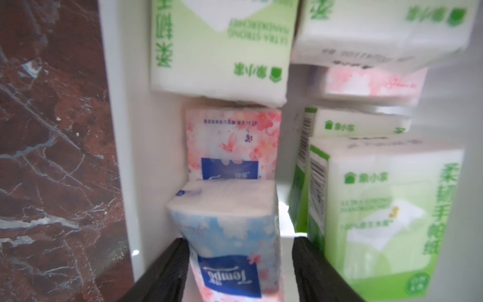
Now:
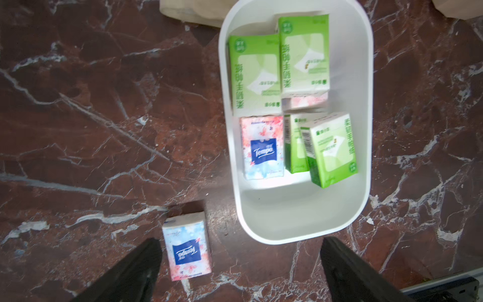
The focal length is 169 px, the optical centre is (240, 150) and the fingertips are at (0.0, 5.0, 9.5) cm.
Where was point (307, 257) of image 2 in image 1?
out of view
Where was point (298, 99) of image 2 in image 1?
[346, 73]
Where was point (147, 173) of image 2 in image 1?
[44, 164]
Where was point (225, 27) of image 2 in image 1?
out of view
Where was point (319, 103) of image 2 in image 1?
[399, 94]
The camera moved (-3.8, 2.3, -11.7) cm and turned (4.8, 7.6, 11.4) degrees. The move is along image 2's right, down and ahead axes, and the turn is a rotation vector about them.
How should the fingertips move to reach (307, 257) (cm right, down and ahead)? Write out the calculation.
Same point in image 1: out of view, so can't triangulate
Depth ≈ 28.4 cm
Right of the camera ≈ 11.3 cm
Down from the camera ≈ 16.9 cm
From the fingertips = (right, down, depth) - fingertips = (11.3, 16.9, 28.4) - (0.0, 5.0, 9.5) = (11.3, 11.9, 18.9) cm
Between the fingers? no
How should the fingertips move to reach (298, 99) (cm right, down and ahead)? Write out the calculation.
Same point in image 1: (346, 73)
Lens distortion: small
With the camera's turn undone = (346, 73) rotated by (-4.8, -7.6, -11.4) degrees = (300, 78)
Parallax in y = 78 - 99 = -21 px
Pixels from centre = 78 - 150 = -72 px
Depth = (focal length · move down - pixels from centre · move ahead) / parallax = (169 · 2.3 - (-72) · (-11.7)) / (-21) = (388.7 - 842.4) / (-21) = -453.7 / (-21) = 21.6 cm
Right of the camera ≈ 7.4 cm
Down from the camera ≈ -6.1 cm
From the fingertips = (right, down, depth) - fingertips = (7.4, -6.1, 21.6) - (0.0, 5.0, 9.5) = (7.4, -11.1, 12.1) cm
Between the fingers? no
